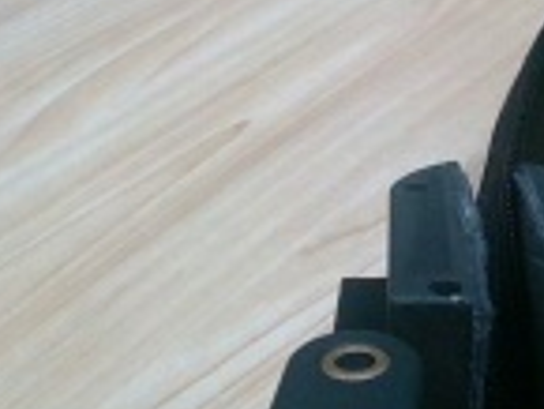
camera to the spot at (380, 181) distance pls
About 0.237 metres from the camera.
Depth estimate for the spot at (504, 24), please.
Depth: 0.279 metres.
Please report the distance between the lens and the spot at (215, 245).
The spot at (215, 245) sits about 0.232 metres away.
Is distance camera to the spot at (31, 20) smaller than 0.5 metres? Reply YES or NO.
YES
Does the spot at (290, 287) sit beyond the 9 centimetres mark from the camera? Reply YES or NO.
YES
